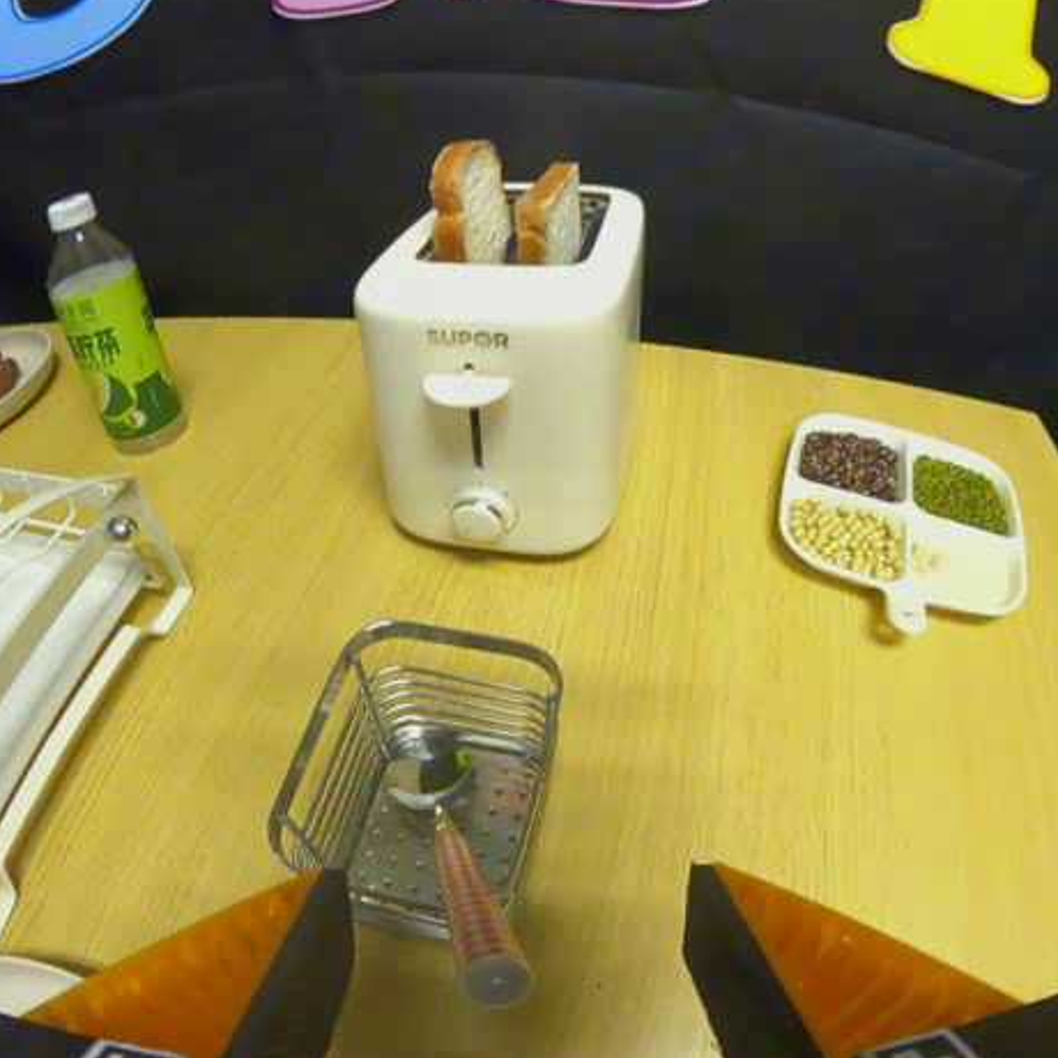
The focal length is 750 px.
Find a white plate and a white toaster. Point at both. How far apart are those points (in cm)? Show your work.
White plate: at (21, 339), depth ≈ 58.0 cm
White toaster: at (502, 339), depth ≈ 29.1 cm
Gap across the image ≈ 51.0 cm
Depth gap = 58.0 - 29.1 = 28.9 cm
Total distance = √(gap across the image² + depth gap²) = √(51.0² + 28.9²) = 58.6 cm
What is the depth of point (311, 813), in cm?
28.1
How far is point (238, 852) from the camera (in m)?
0.277
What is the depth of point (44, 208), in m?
0.577
